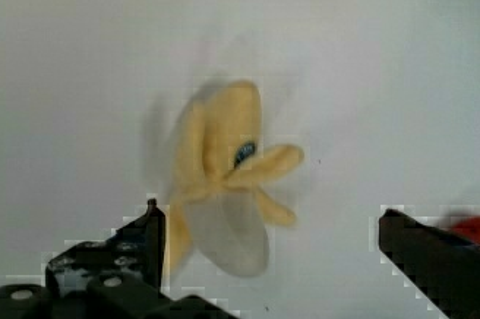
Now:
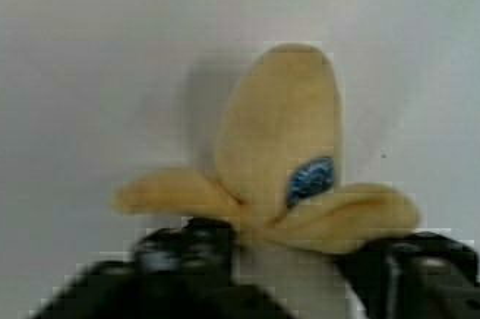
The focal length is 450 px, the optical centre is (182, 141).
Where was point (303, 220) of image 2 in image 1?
[239, 168]
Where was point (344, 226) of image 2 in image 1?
[261, 171]
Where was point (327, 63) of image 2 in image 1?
[252, 82]
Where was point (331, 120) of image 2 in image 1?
[255, 114]
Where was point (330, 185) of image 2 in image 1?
[256, 150]
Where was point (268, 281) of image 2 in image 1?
[222, 204]
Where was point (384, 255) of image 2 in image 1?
on the gripper
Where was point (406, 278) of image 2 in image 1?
on the gripper
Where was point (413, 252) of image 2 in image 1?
on the gripper
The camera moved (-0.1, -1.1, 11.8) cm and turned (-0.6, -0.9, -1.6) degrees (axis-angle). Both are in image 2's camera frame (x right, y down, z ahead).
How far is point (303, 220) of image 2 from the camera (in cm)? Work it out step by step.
In image 1: (239, 168)
Lens distortion: small
Without the rotation = (239, 168) rotated by (0.6, 0.9, 1.6) degrees = (245, 165)
Parallax in x = 245 - 303 = -58 px
Pixels from centre = 245 - 182 = 63 px
Depth = (focal length · move right - pixels from centre · move ahead) / parallax = (450 · (-0.1) - 63 · 11.8) / (-58) = (-45 - 743.4) / (-58) = -788.4 / (-58) = 13.6 cm
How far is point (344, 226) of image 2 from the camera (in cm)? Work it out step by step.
In image 1: (261, 171)
Lens distortion: small
Without the rotation = (261, 171) rotated by (0.6, 0.9, 1.6) degrees = (267, 169)
Parallax in x = 267 - 344 = -77 px
Pixels from centre = 267 - 182 = 85 px
Depth = (focal length · move right - pixels from centre · move ahead) / parallax = (450 · (-0.1) - 85 · 11.8) / (-77) = (-45 - 1003) / (-77) = -1048 / (-77) = 13.6 cm
